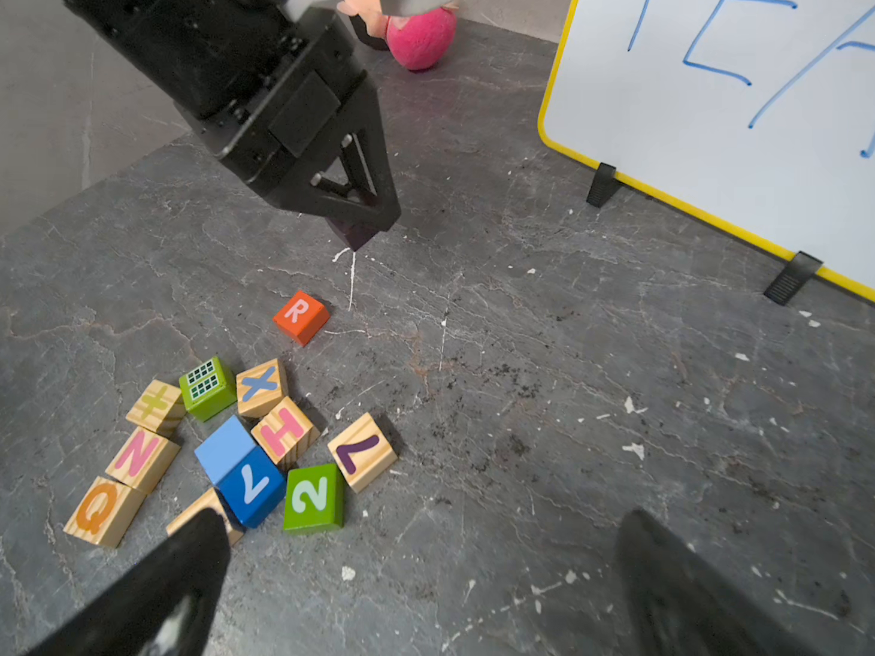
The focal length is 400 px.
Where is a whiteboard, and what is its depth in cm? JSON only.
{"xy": [806, 100], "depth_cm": 23.2}
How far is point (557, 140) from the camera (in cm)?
35.8
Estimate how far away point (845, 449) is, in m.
0.209
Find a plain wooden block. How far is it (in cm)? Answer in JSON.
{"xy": [144, 459], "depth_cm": 25.4}
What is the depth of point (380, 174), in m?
0.205
